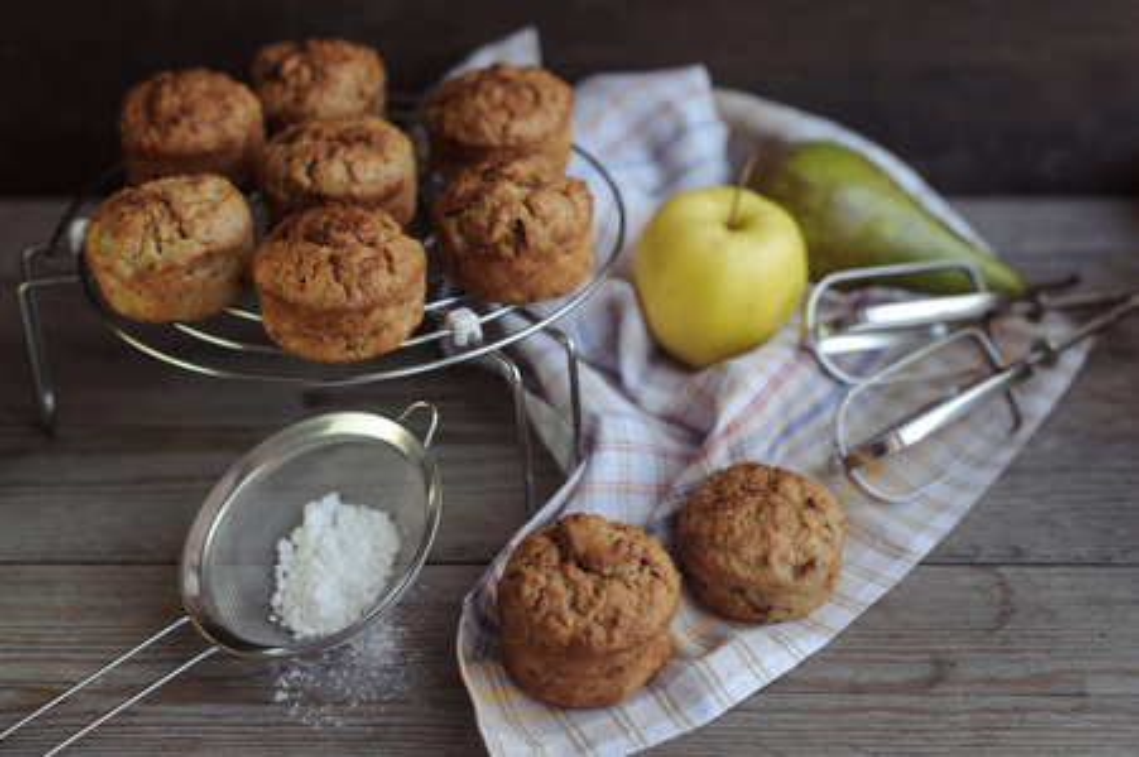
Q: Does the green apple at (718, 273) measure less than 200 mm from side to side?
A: Yep
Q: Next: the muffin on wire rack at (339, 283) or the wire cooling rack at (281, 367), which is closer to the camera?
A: The muffin on wire rack
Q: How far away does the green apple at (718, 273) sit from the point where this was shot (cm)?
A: 67.9 cm
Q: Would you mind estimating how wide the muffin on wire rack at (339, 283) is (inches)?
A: 2.4 in
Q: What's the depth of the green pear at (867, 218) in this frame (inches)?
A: 28.9 in
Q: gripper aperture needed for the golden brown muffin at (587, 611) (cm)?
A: 6.6 cm
